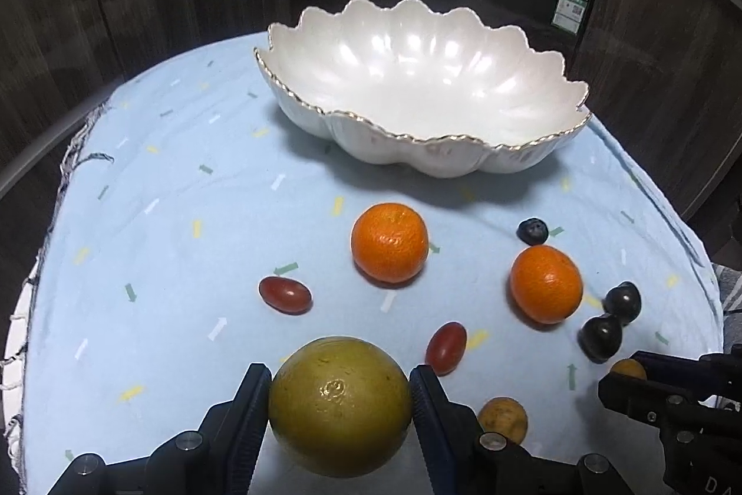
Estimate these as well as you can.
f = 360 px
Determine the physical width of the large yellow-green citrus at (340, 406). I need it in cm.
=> roughly 4.2 cm
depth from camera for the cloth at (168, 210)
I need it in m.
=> roughly 0.239 m
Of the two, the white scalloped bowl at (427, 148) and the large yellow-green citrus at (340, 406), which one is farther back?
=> the white scalloped bowl
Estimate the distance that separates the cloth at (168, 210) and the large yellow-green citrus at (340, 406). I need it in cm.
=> roughly 21.0 cm
